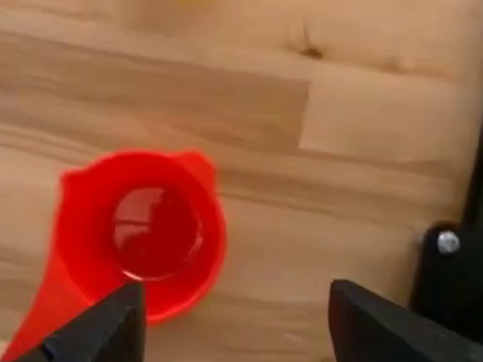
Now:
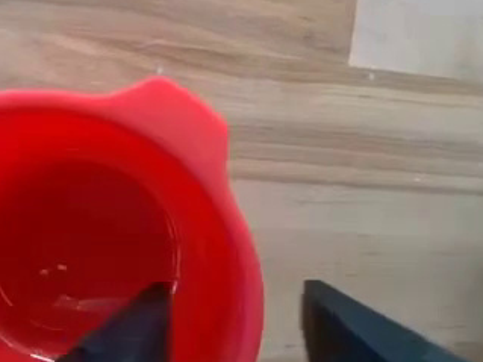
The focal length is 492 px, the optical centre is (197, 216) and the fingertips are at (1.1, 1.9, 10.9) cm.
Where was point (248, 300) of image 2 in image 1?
[218, 262]
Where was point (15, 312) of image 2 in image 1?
[123, 251]
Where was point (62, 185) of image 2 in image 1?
[151, 193]
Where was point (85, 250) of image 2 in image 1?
[157, 225]
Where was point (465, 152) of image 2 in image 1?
[363, 196]
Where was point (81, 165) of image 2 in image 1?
[160, 184]
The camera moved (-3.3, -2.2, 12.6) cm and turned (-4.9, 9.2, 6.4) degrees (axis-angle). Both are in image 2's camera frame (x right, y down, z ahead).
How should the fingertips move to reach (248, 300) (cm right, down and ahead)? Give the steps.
Same point in image 1: (218, 262)
Lens distortion: small
With the camera's turn undone = (218, 262) rotated by (4.9, -9.2, -6.4) degrees = (142, 222)
Shift in x = 142 - 248 = -106 px
Pixels from centre = 142 - 197 = -55 px
Depth = (focal length × move right - pixels from centre × move ahead) / shift = (492 × (-3.3) - (-55) × 12.6) / (-106) = (-1623.6 - (-693)) / (-106) = -930.6 / (-106) = 8.8 cm
Right of the camera = (x - centre x) × depth / focal length = (248 - 197) × 8.8 / 492 = 0.9 cm
Down from the camera = (y - centre y) × depth / focal length = (300 - 216) × 8.8 / 492 = 1.5 cm
From the fingertips = (right, down, depth) - fingertips = (0.9, 1.5, 8.8) - (1.1, 1.9, 10.9) = (-0.2, -0.4, -2.1) cm
Would the fingertips close on that exact spot? maybe
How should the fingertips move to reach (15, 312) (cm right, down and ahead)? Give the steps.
Same point in image 1: (123, 251)
Lens distortion: small
With the camera's turn undone = (123, 251) rotated by (4.9, -9.2, -6.4) degrees = (42, 222)
Shift in y = 222 - 312 = -90 px
Pixels from centre = 222 - 216 = 6 px
Depth = (focal length × move down - pixels from centre × move ahead) / shift = (492 × (-2.2) - 6 × 12.6) / (-90) = (-1082.4 - 75.6) / (-90) = -1158 / (-90) = 12.9 cm
Right of the camera = (x - centre x) × depth / focal length = (15 - 197) × 12.9 / 492 = -4.8 cm
Down from the camera = (y - centre y) × depth / focal length = (312 - 216) × 12.9 / 492 = 2.5 cm
From the fingertips = (right, down, depth) - fingertips = (-4.8, 2.5, 12.9) - (1.1, 1.9, 10.9) = (-5.9, 0.6, 2.0) cm
Would the fingertips close on that exact spot? no
